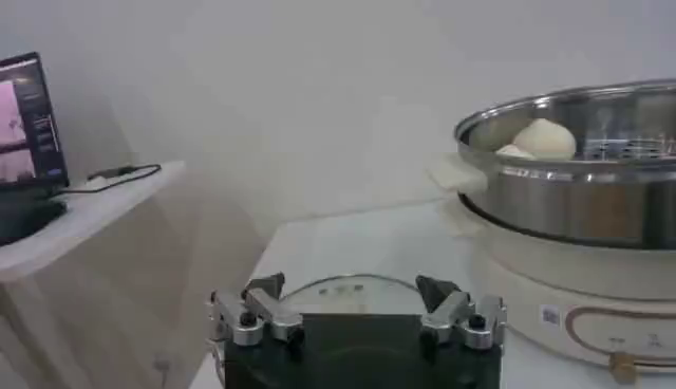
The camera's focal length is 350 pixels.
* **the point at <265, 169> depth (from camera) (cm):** 80.7
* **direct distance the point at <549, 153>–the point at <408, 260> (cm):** 26.4
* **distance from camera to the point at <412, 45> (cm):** 65.3
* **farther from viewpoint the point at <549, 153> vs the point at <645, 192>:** point at <549, 153>
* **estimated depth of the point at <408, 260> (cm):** 58.3
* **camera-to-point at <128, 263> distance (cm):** 99.2
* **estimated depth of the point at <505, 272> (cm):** 37.9
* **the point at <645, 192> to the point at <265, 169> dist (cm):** 68.1
